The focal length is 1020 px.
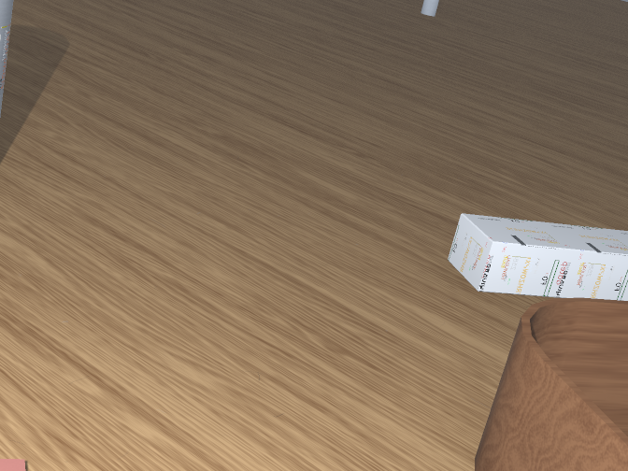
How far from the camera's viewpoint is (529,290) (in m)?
0.699

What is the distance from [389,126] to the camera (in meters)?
1.064

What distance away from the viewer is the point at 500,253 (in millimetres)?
679

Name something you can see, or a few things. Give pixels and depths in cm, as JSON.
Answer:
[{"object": "box", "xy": [574, 261], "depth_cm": 70.0}]

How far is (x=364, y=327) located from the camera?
0.595m

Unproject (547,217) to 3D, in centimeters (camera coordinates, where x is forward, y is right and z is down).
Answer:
(88.4, 20.2, -1.6)

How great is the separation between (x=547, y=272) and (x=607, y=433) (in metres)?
0.324

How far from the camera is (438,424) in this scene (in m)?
0.509

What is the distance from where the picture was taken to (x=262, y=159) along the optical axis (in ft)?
2.817

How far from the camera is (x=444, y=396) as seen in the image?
1.764 feet

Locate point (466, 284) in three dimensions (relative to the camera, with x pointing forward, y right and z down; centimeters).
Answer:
(69.5, 10.4, 3.3)

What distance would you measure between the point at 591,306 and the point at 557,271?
203 millimetres

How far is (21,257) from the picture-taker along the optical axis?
0.580m

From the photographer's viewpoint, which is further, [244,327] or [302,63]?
[302,63]

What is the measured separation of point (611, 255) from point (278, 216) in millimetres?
235

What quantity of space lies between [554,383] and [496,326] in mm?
226
